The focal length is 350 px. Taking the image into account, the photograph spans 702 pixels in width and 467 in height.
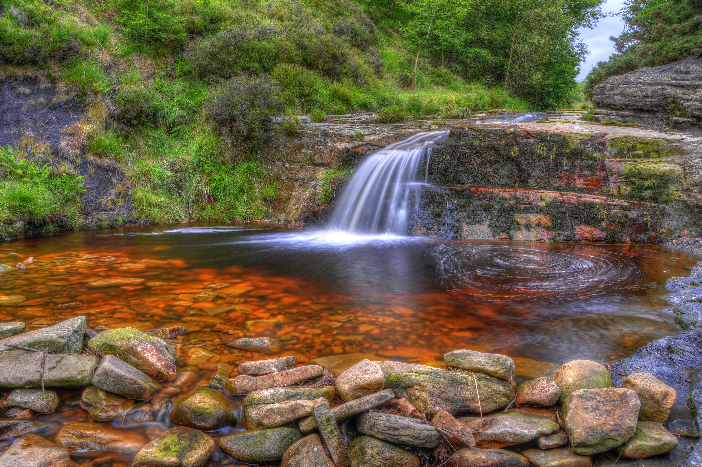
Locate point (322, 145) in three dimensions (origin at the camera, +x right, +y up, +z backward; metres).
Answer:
(-0.66, 2.05, -8.24)

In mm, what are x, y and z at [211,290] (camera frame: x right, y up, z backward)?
(-1416, -583, -3604)

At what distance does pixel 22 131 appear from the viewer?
7.48 m

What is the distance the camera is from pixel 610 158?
6047mm

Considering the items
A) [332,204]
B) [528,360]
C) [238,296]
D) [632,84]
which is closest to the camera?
[528,360]

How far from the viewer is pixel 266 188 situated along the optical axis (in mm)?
8664

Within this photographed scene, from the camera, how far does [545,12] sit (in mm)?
16156

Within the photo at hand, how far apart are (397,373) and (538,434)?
2.40 feet

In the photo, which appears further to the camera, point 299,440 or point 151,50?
point 151,50

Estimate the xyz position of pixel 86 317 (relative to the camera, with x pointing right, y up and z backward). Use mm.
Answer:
(-2171, -691, -2908)

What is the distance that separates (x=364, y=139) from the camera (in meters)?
8.09

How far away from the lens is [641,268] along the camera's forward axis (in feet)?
13.9

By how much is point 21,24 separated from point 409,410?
12216 millimetres

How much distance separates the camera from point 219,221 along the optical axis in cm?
832

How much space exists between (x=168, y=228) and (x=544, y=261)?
6.82 metres

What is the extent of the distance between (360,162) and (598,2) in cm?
2141

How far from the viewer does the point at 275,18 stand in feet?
40.1

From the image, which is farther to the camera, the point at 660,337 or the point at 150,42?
the point at 150,42

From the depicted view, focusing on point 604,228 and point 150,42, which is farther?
point 150,42

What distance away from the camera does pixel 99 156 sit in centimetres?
784

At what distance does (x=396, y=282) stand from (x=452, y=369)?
1856 millimetres

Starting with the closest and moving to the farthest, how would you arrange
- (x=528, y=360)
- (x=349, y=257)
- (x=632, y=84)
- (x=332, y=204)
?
(x=528, y=360) < (x=349, y=257) < (x=332, y=204) < (x=632, y=84)

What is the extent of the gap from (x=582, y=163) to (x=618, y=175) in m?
0.56
